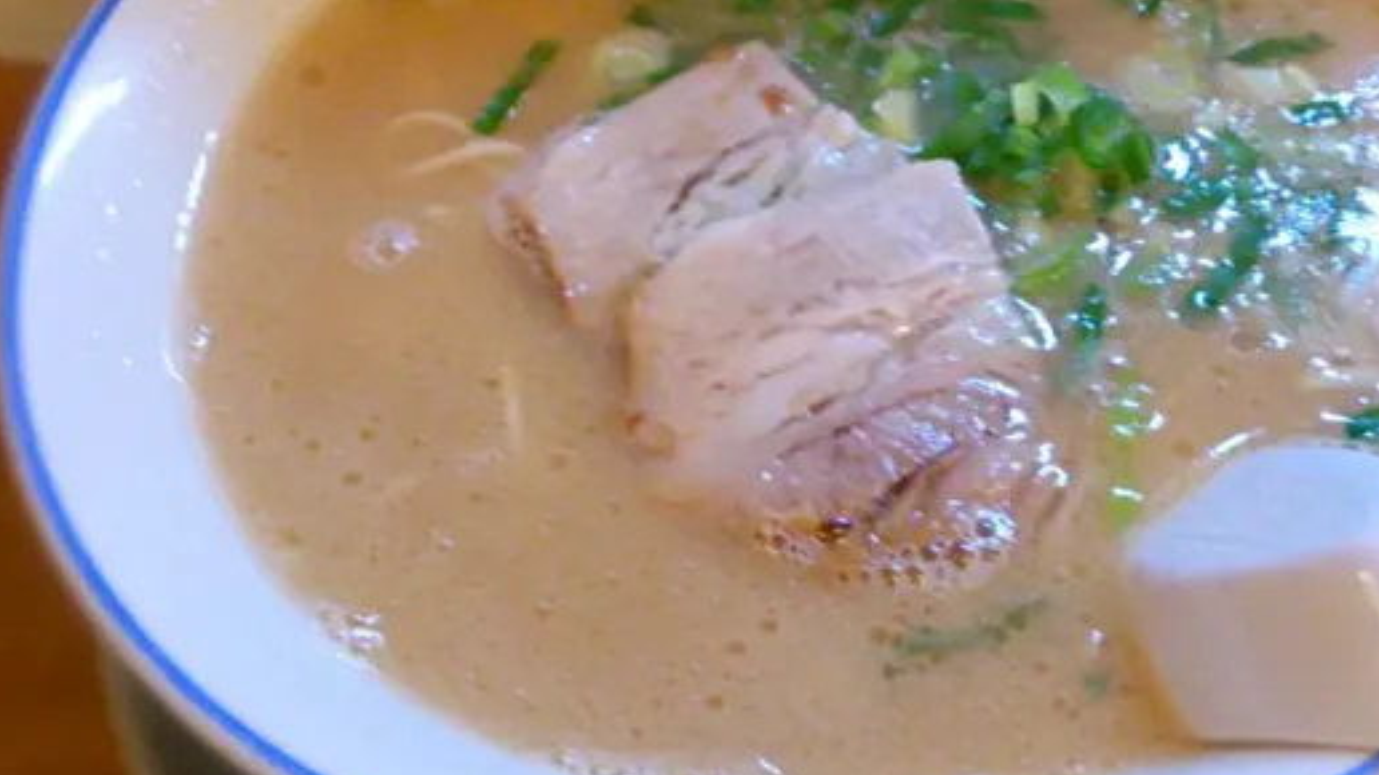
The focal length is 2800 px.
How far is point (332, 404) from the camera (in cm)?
35.8
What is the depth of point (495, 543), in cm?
34.3
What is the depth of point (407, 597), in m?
0.34
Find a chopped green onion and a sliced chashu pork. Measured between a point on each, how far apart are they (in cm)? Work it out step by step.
Chopped green onion: pixel (966, 637), depth ≈ 33.1 cm
Sliced chashu pork: pixel (843, 372), depth ≈ 35.4 cm
Difference in the image plane ≈ 3.4 cm
Depth difference = 35.4 - 33.1 = 2.3 cm
Distance = √(difference in the image plane² + depth difference²) = √(3.4² + 2.3²) = 4.1 cm
